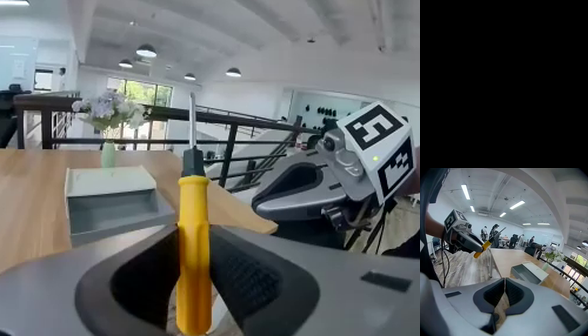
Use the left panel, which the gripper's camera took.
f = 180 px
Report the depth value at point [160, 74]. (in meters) 5.87 meters, roughly.
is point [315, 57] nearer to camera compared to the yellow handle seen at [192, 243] No
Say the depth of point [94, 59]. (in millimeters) 4677 millimeters, roughly.
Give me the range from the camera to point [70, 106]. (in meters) That's 0.71 meters.
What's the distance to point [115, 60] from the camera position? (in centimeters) Maybe 509 centimeters.
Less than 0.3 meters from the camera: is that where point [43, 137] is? No
